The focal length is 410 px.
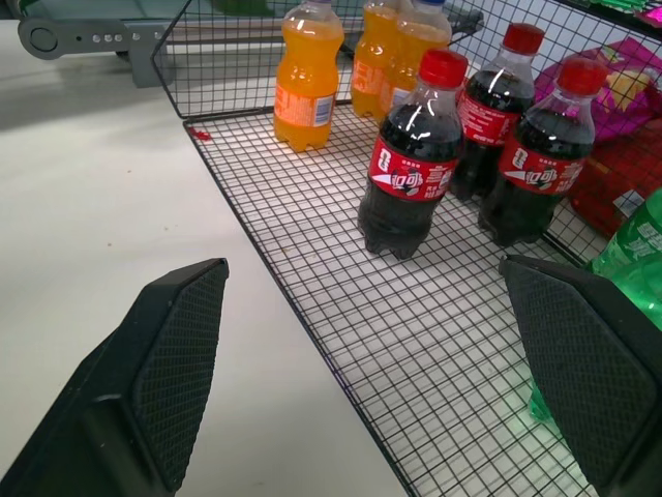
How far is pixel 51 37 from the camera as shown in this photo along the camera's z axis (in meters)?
0.41

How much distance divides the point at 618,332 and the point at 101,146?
0.44m

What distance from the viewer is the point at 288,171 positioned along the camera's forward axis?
417 millimetres

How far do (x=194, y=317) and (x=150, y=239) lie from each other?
269mm

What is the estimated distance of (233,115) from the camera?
47.4 centimetres

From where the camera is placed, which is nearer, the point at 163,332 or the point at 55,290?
the point at 163,332

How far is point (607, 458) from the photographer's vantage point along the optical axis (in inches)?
2.61

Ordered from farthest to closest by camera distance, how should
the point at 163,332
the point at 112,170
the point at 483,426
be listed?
the point at 112,170 → the point at 483,426 → the point at 163,332

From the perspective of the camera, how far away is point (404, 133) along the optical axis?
0.28 meters

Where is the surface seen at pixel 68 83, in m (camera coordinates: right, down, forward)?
(-0.305, -0.192, 0.472)

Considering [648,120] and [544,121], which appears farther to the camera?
[648,120]

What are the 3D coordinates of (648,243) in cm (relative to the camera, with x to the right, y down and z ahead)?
(20.9, -0.2, 26.3)

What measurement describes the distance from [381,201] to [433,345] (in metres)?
0.11

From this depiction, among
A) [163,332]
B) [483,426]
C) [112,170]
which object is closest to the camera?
[163,332]

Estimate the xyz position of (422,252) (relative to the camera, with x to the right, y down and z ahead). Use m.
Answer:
(0.084, 0.004, 0.360)

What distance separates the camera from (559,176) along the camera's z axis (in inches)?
12.32

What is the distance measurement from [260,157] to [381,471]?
315mm

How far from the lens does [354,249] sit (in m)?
0.35

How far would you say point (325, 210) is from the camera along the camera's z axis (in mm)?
380

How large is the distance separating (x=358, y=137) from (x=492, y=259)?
0.708 ft

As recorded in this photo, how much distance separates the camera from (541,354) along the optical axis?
0.278ft

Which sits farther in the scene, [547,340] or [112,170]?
[112,170]

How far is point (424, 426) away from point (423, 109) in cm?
20.5
